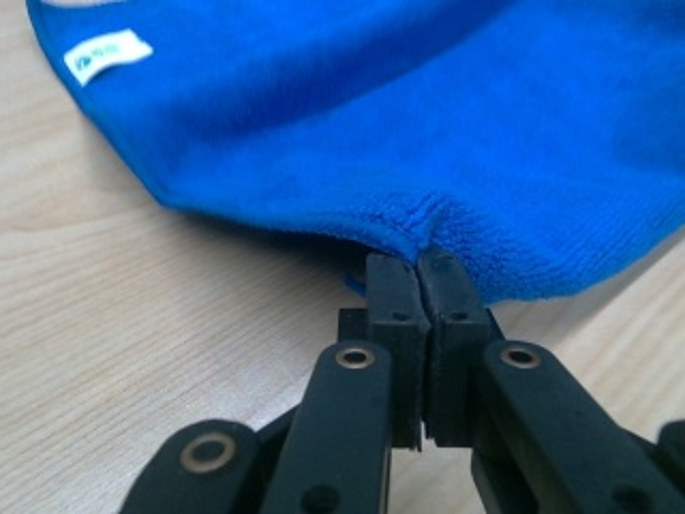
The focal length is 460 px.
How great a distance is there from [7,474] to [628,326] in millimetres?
188

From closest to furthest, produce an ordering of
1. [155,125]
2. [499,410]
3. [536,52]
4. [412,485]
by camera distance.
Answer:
[499,410] → [412,485] → [155,125] → [536,52]

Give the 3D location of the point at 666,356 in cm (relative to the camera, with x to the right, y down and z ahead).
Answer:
(10.6, 3.3, 14.7)

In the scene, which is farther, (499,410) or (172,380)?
(172,380)

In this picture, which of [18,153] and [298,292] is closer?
[298,292]

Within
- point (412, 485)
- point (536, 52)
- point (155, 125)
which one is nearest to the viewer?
point (412, 485)

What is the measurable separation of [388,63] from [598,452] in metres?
0.205

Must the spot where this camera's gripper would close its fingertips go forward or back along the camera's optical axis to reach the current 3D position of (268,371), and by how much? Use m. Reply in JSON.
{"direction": "forward", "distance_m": 0.027}

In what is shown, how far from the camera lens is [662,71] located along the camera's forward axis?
0.776ft

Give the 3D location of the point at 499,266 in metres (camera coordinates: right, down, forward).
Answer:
(0.050, 0.003, 0.145)

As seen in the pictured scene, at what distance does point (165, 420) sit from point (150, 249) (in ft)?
0.193

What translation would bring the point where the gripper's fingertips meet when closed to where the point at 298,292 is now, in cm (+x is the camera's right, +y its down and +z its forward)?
(-2.9, 0.5, 4.2)

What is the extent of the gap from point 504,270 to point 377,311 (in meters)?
0.078

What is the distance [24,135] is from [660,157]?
0.877 ft

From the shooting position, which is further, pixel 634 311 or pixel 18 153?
pixel 18 153

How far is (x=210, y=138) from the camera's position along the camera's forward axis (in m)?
0.189

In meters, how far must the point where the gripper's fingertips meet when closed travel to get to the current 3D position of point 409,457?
0.052

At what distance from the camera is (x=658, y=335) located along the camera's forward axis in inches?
5.95

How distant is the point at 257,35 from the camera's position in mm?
220

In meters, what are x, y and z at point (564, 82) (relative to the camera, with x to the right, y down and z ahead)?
(0.110, -0.087, 0.225)

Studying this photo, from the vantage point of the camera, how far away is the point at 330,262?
0.161 meters

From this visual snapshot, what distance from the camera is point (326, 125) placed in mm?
200

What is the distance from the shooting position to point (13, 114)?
19.1 centimetres

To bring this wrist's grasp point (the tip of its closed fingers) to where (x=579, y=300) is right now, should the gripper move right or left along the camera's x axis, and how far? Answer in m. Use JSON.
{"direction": "right", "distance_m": 0.067}

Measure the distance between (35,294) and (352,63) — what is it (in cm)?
15.7

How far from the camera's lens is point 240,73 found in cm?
19.5

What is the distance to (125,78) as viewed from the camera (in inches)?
7.89
